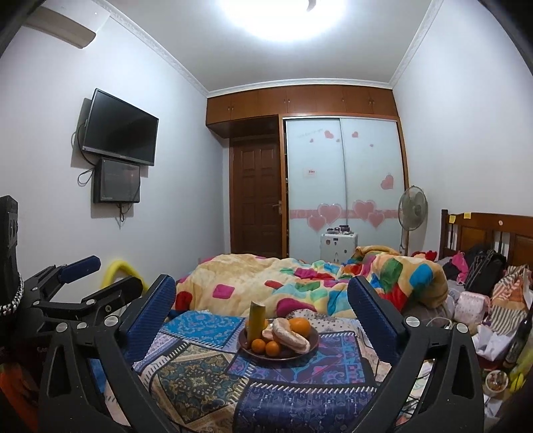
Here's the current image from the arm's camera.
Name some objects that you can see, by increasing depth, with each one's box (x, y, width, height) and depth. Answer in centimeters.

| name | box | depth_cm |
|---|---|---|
| blue patterned cloth | [228, 331, 137, 54] | 34.7 |
| brown plate | [238, 327, 82, 34] | 36.5 |
| orange fruit | [265, 341, 16, 16] | 37.2 |
| orange fruit | [251, 338, 15, 16] | 39.0 |
| peeled pomelo segment | [272, 318, 37, 33] | 39.3 |
| peeled pomelo segment | [262, 323, 12, 18] | 41.1 |
| yellow-green cylindrical object | [247, 301, 19, 46] | 43.0 |
| orange fruit | [289, 317, 22, 21] | 43.5 |
| blue patterned cloth | [160, 311, 85, 38] | 50.9 |
| colorful blanket | [176, 246, 271, 72] | 92.2 |
| black wall-mounted television | [83, 89, 76, 77] | 106.0 |
| electric fan | [398, 186, 30, 46] | 154.8 |

